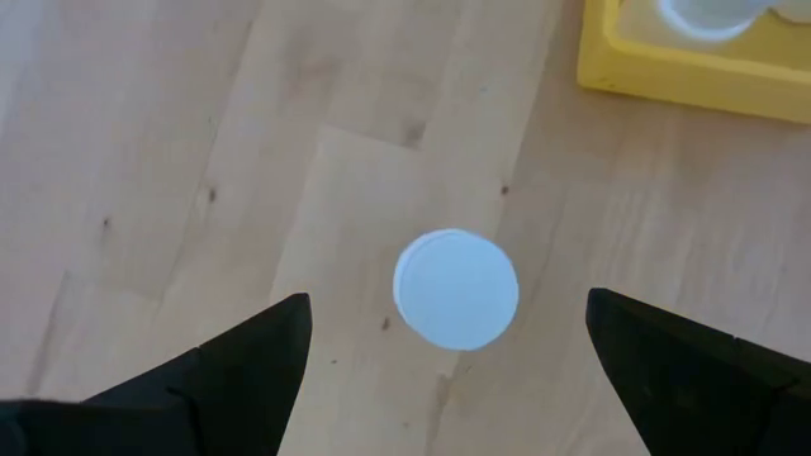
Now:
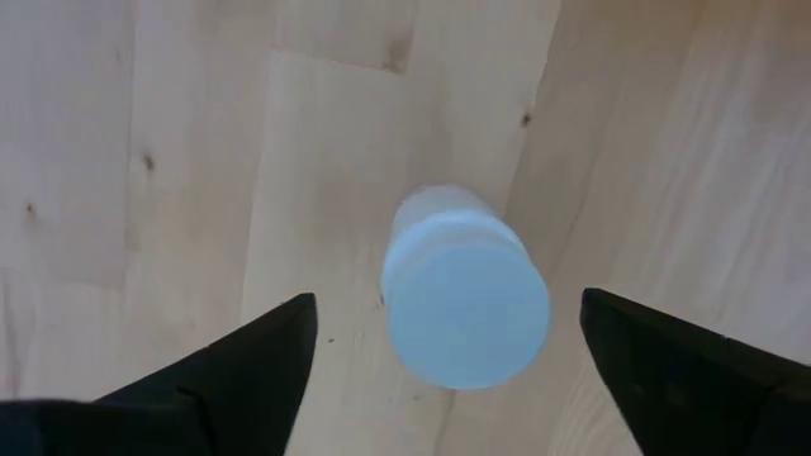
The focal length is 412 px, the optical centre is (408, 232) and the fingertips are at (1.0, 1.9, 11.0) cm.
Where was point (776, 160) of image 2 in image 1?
[691, 239]
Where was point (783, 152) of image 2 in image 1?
[695, 234]
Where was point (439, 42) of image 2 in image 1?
[444, 130]
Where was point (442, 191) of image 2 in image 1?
[441, 232]
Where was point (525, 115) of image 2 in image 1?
[503, 187]
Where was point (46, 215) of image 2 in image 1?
[118, 230]
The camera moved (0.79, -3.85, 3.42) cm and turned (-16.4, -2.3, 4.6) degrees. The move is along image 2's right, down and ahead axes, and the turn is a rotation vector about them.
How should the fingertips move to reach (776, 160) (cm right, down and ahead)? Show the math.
Match in image 1: (691, 239)
Lens distortion: small
Corrected for the turn = (691, 239) rotated by (16.4, 2.3, -4.6) degrees = (725, 91)
Parallax in y = 91 - 160 = -69 px
Pixels from centre = 91 - 232 = -141 px
Depth = (focal length * move down - pixels from centre * move ahead) / parallax = (412 * (-3.85) - (-141) * 3.42) / (-69) = (-1586.2 - (-482.22)) / (-69) = -1103.98 / (-69) = 16.0 cm
Right of the camera ~ 14.5 cm
Down from the camera ~ -2.9 cm
Offset = (right, down, depth) - fingertips = (14.5, -2.9, 16.0) - (1.0, 1.9, 11.0) = (13.5, -4.8, 5.0) cm
Would closing now pinch that exact spot? no
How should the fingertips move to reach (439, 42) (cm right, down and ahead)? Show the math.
Match in image 1: (444, 130)
Lens distortion: small
Corrected for the turn = (444, 130) rotated by (16.4, 2.3, -4.6) degrees = (452, -13)
Parallax in y = -13 - 42 = -55 px
Pixels from centre = -13 - 232 = -245 px
Depth = (focal length * move down - pixels from centre * move ahead) / parallax = (412 * (-3.85) - (-245) * 3.42) / (-55) = (-1586.2 - (-837.9)) / (-55) = -748.3 / (-55) = 13.6 cm
Right of the camera = (x - centre x) * depth / focal length = (439 - 408) * 13.6 / 412 = 1.0 cm
Down from the camera = (y - centre y) * depth / focal length = (42 - 232) * 13.6 / 412 = -6.3 cm
Offset = (right, down, depth) - fingertips = (1.0, -6.3, 13.6) - (1.0, 1.9, 11.0) = (0.0, -8.2, 2.6) cm
Would closing now pinch that exact spot? no
